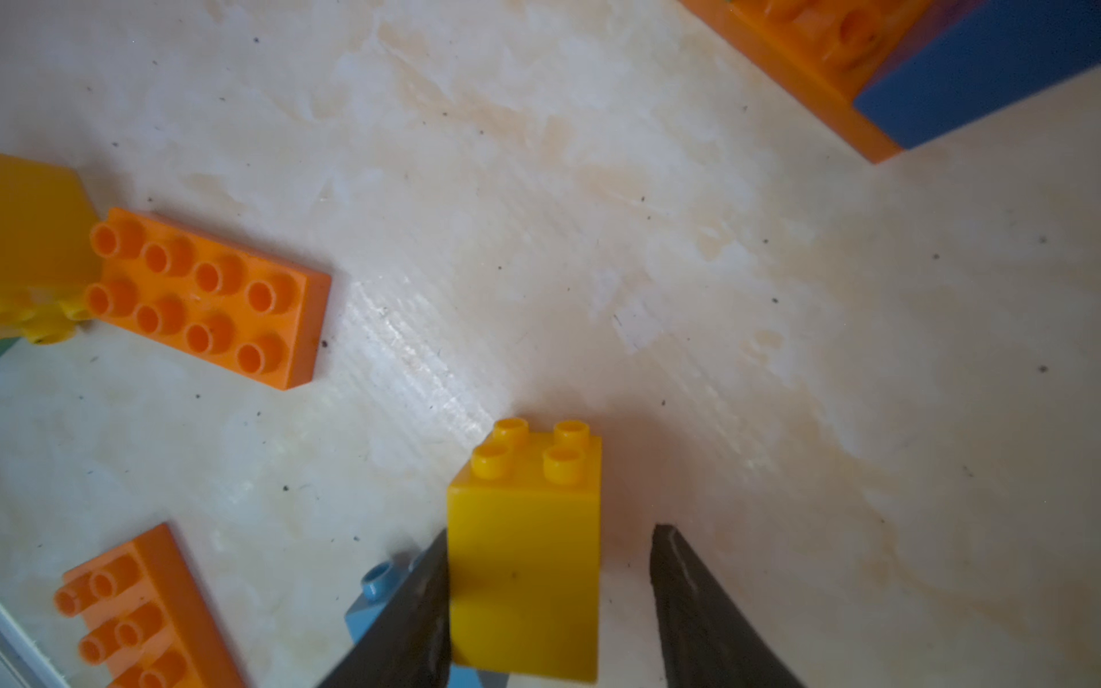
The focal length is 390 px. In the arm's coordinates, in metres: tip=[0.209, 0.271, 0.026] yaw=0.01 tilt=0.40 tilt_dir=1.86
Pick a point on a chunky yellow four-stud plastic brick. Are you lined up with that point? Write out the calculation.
Chunky yellow four-stud plastic brick: pixel (524, 553)
Spot straight below the gripper: (555, 551)
Gap right in the picture: about -0.004 m
Gap up in the picture: about 0.010 m
Picture right, in the arm's axes = (cos(yaw), sin(yaw)) = (cos(0.01), sin(0.01)) = (1.000, 0.010)
Picture up, in the arm's axes = (-sin(yaw), cos(yaw)) = (-0.010, 1.000)
Move = gap right * picture right + gap up * picture up = -0.004 * (1.000, 0.010) + 0.010 * (-0.010, 1.000) = (-0.004, 0.010) m
New position = tip + move = (0.209, 0.271) + (-0.004, 0.010) = (0.205, 0.281) m
Distance to move = sqrt((-0.004)^2 + 0.010^2) = 0.011 m
Lined up (within 0.02 m)? 0.011 < 0.02, so yes
